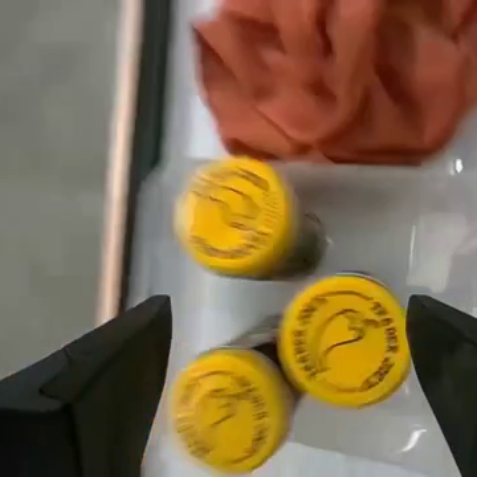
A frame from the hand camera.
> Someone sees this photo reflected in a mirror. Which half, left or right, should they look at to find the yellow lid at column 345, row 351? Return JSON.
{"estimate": "left"}
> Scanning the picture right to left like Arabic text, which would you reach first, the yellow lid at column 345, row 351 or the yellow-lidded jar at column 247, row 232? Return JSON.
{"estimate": "the yellow lid"}
